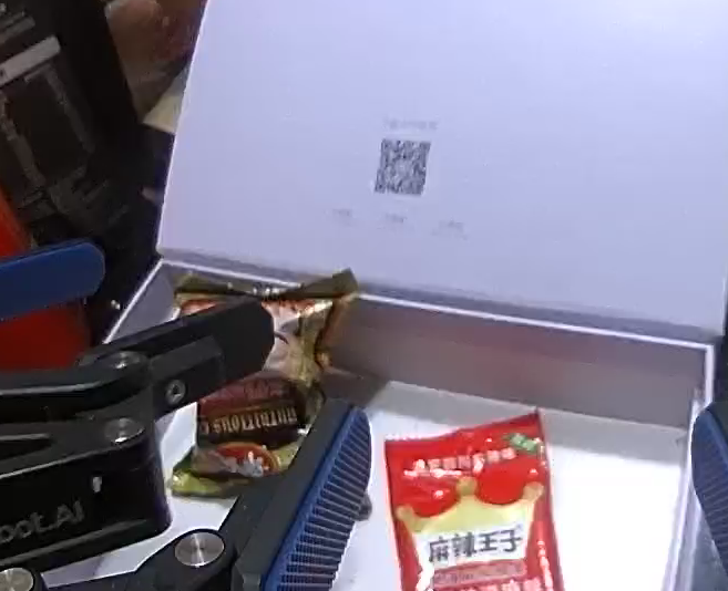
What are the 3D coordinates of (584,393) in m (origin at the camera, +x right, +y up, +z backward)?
(0.076, -0.035, -0.230)

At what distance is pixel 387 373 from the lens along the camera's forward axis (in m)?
0.271

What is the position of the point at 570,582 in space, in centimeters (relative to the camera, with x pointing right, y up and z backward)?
(6.3, -9.6, -20.4)

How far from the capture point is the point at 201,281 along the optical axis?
0.254 metres

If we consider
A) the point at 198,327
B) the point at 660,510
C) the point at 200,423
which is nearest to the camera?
the point at 198,327

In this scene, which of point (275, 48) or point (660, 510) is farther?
point (275, 48)

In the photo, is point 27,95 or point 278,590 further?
point 27,95

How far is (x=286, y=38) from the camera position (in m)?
0.255

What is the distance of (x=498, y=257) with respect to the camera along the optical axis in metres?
0.214

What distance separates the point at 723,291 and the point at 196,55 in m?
0.228

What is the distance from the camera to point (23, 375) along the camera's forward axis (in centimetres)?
12.0

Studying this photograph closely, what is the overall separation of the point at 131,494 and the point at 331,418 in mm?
37

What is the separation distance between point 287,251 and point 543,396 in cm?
10.7

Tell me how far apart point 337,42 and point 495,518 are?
0.179 metres

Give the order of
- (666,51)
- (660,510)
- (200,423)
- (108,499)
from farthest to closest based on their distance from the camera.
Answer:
(200,423)
(660,510)
(666,51)
(108,499)

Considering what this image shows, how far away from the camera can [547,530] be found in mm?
211

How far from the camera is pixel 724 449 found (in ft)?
0.303

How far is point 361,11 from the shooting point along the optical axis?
240 mm

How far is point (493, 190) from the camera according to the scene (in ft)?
0.706

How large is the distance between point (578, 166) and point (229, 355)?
121 mm

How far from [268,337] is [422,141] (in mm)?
96

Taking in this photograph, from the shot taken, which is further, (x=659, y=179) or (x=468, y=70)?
(x=468, y=70)

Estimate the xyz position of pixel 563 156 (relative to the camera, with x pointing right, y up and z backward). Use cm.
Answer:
(6.2, 4.4, -20.5)
